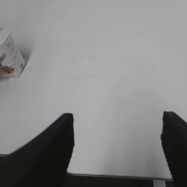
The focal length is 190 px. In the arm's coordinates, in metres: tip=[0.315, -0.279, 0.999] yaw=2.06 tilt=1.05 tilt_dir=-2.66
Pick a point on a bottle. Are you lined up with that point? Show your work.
Bottle: pixel (7, 58)
Where the gripper would land if lowered vertically: (115, 186)
Gap right in the image ≈ -0.213 m
Gap up in the image ≈ 0.225 m
Image right, in the arm's axes = (cos(yaw), sin(yaw)) = (cos(2.06), sin(2.06)) = (-0.470, 0.883)
Image up, in the arm's axes = (-sin(yaw), cos(yaw)) = (-0.883, -0.470)
Move = gap right × image right + gap up × image up = -0.213 × (-0.470, 0.883) + 0.225 × (-0.883, -0.470) = (-0.099, -0.294) m
Goal = tip + move = (0.315, -0.279) + (-0.099, -0.294) = (0.216, -0.573) m
Length of the move = √((-0.099)² + (-0.294)²) = 0.310 m
Lined up (within 0.02 m)? 0.310 ≥ 0.02, so no
